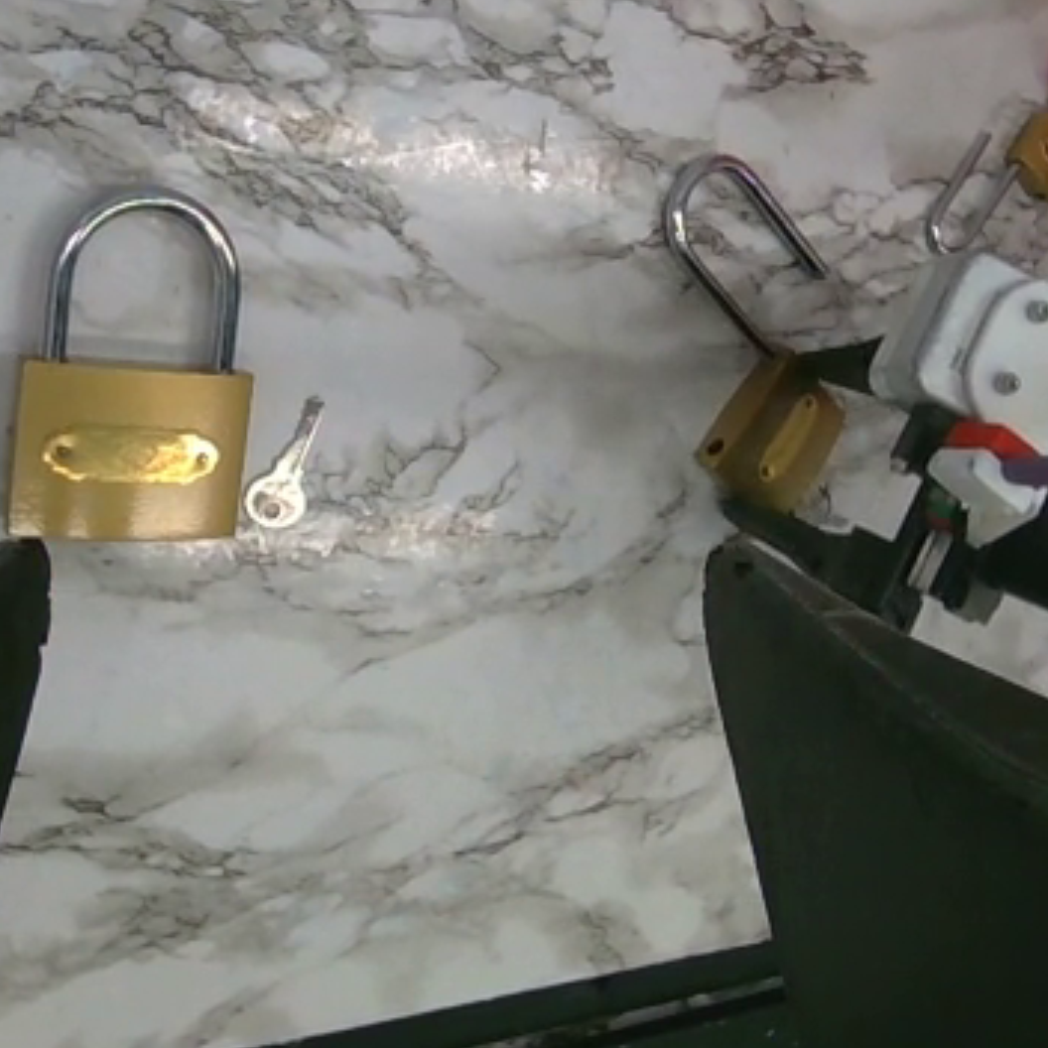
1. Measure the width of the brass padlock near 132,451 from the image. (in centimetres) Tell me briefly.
Approximately 5.8 centimetres.
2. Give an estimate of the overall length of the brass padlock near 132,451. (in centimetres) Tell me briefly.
About 9.9 centimetres, I think.
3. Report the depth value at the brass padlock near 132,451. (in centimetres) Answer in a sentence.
It's roughly 32.8 centimetres from the lens.
